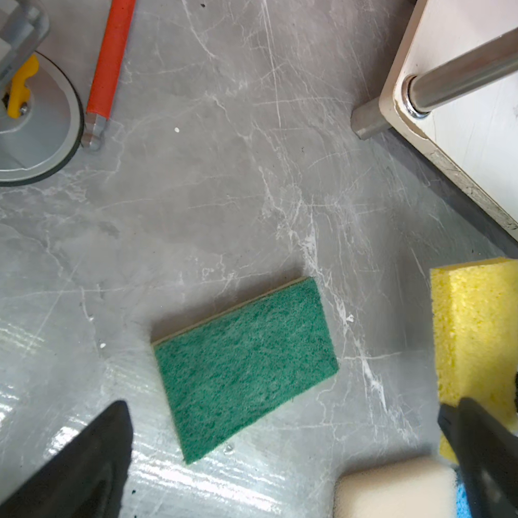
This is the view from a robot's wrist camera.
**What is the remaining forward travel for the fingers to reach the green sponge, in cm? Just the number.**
9.6

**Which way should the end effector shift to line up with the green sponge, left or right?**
left

